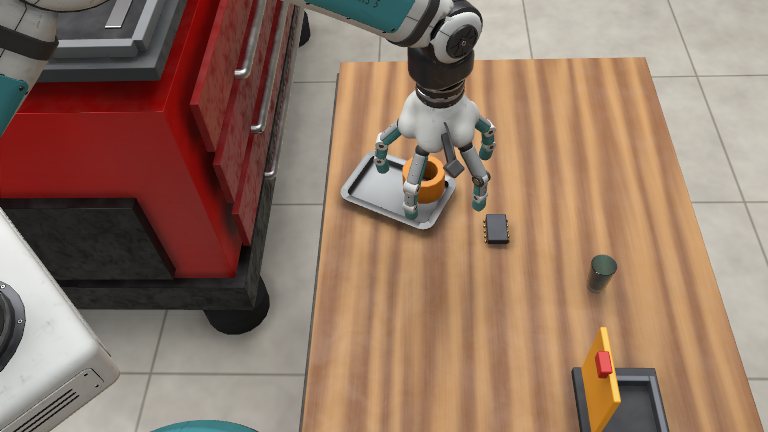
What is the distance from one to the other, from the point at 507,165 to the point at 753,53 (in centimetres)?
192.4

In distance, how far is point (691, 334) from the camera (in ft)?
3.056

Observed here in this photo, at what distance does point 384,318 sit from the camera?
0.969 m

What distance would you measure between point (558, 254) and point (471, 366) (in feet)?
0.773

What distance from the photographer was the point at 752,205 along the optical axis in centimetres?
210.3

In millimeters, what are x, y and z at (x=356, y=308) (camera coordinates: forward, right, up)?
(981, -41, -138)

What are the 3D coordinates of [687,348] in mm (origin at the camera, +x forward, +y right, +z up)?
(919, 424, -185)

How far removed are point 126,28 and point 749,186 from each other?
1936 millimetres

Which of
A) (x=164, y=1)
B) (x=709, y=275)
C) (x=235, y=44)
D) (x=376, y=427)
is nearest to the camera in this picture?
(x=376, y=427)

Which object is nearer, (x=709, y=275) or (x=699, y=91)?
(x=709, y=275)

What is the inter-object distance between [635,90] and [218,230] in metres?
0.974

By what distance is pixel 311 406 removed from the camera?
0.894 meters

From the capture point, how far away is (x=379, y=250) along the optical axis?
1.042m

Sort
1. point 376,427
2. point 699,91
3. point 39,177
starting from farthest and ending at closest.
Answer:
point 699,91 → point 39,177 → point 376,427

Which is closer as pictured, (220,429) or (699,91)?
(220,429)

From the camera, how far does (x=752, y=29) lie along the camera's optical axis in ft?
8.584

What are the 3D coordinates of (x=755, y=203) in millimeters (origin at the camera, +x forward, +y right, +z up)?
(2107, 1189, 40)

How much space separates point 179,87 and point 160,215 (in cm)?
33.1

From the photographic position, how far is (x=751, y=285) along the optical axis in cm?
193.1

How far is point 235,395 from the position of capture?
180.1 cm

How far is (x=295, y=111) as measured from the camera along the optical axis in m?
2.457

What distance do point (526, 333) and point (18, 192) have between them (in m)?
1.156
